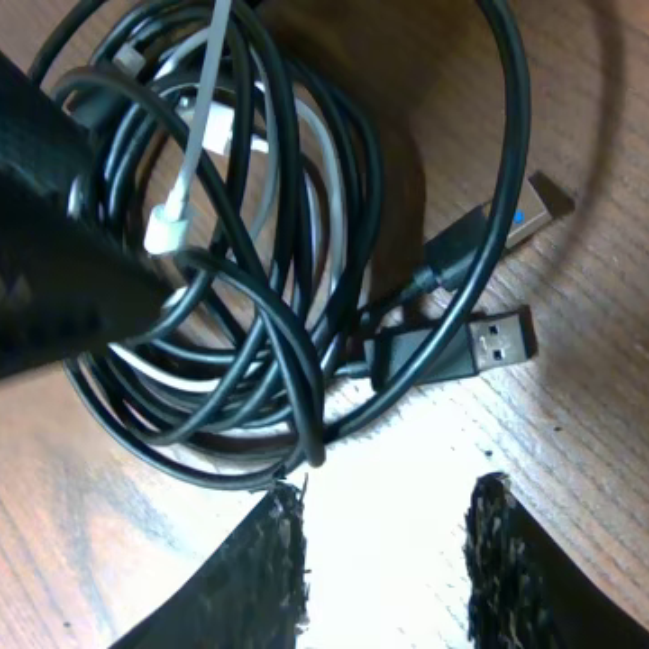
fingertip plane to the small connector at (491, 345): 6 cm.
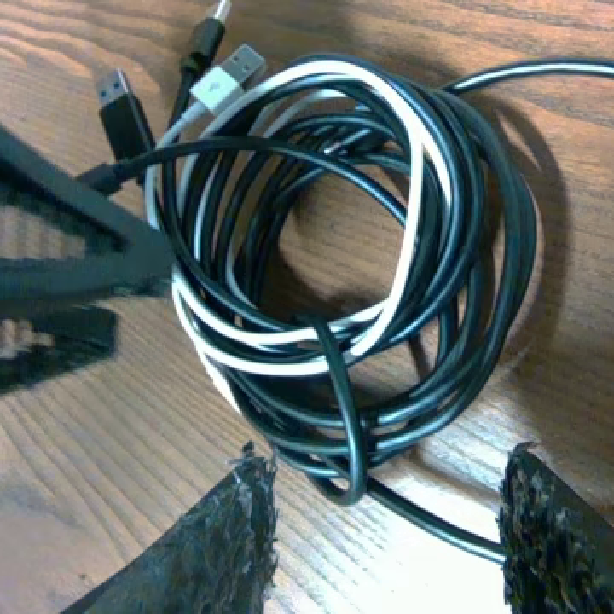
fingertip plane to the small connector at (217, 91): 13 cm.
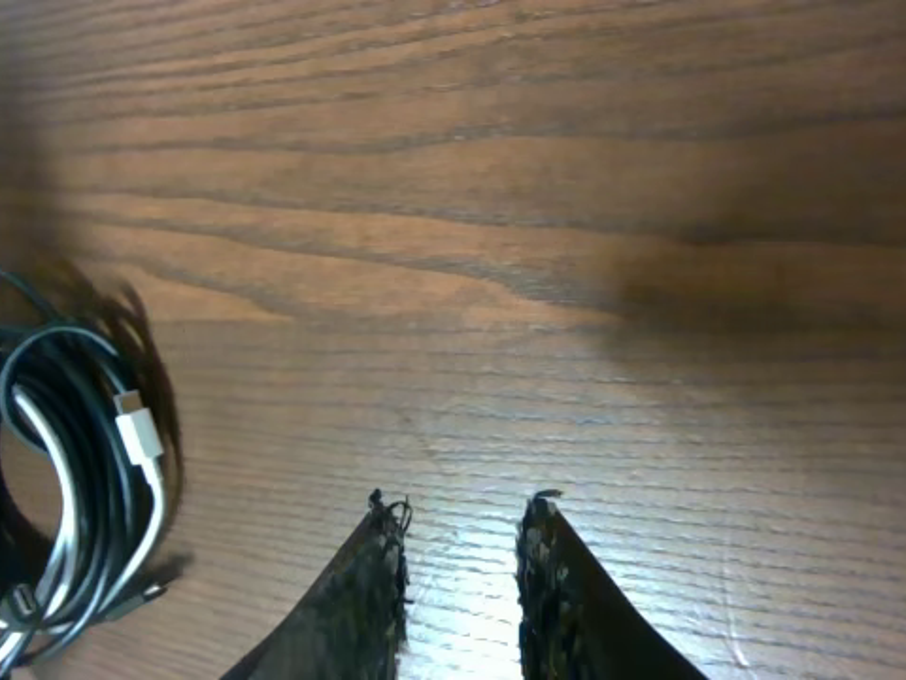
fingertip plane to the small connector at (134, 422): 10 cm.
